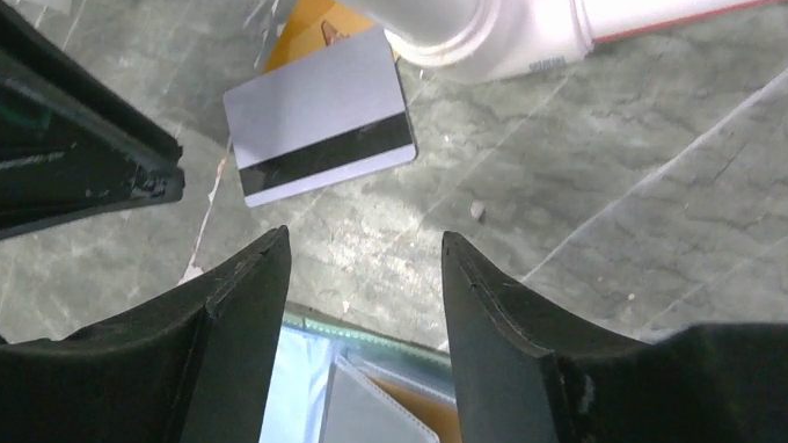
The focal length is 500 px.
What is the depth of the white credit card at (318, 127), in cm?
20.9
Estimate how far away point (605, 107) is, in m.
0.16
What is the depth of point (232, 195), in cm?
23.1
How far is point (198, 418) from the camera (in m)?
0.08
